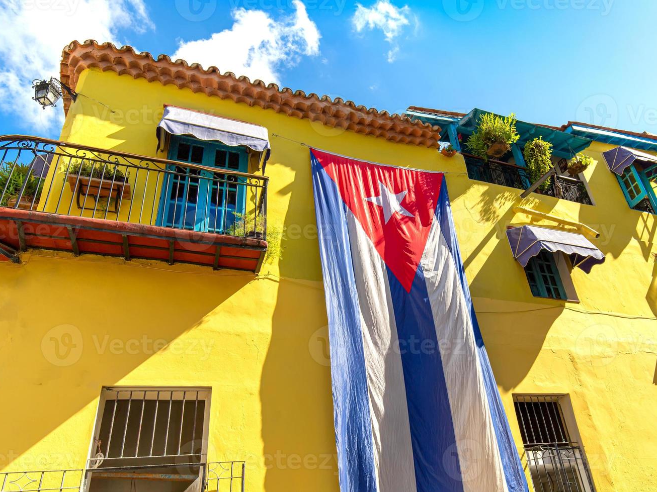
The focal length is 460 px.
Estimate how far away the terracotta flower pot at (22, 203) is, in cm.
568.8
